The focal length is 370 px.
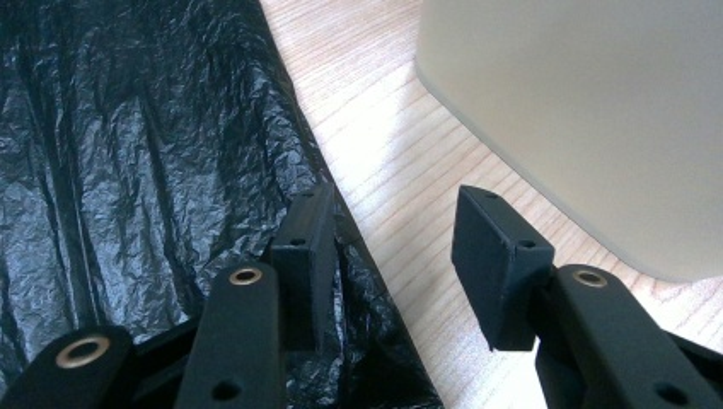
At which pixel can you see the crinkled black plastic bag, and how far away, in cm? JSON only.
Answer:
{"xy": [128, 154], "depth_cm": 13.3}

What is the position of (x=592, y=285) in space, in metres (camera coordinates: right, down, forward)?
(0.042, 0.015, 0.067)

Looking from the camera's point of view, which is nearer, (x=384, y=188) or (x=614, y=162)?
(x=614, y=162)

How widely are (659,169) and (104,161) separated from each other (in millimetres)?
173

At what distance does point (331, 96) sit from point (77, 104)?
0.318 feet

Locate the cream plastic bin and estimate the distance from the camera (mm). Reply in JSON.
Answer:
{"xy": [589, 109], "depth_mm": 85}

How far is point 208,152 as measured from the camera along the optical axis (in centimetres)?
13.3

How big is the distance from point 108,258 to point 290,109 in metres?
0.079

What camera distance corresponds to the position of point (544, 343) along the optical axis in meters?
0.071

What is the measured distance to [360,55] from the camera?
0.162 meters

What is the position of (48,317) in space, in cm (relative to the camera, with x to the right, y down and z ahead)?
(-9.6, 3.5, 11.2)

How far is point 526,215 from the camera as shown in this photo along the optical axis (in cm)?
13.3

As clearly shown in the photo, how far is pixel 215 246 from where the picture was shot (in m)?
0.121

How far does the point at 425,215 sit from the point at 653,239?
69mm

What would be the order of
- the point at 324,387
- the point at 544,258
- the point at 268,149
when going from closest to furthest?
the point at 544,258 → the point at 324,387 → the point at 268,149

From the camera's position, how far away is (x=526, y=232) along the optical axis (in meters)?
0.076

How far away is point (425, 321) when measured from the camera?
116 mm

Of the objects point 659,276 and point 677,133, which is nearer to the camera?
point 677,133

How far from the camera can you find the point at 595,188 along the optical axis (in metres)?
0.115
